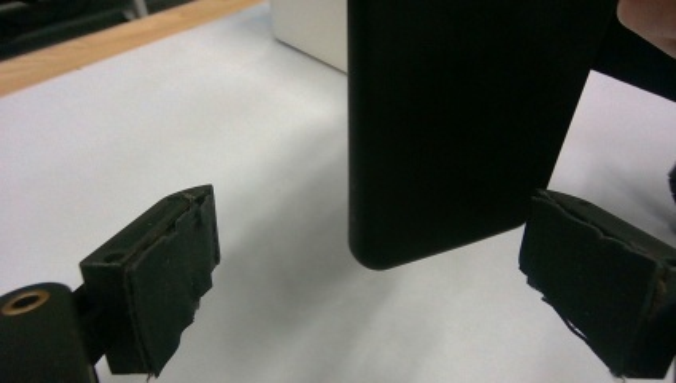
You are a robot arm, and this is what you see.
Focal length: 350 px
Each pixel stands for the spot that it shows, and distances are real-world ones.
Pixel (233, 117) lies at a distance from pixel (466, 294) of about 9 in.
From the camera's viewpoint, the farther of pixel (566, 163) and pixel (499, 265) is pixel (566, 163).
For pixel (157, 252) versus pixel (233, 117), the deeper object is pixel (233, 117).
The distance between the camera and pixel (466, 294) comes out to 8 in.
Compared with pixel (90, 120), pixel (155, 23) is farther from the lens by 6 in.
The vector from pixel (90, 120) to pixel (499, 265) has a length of 13 in.
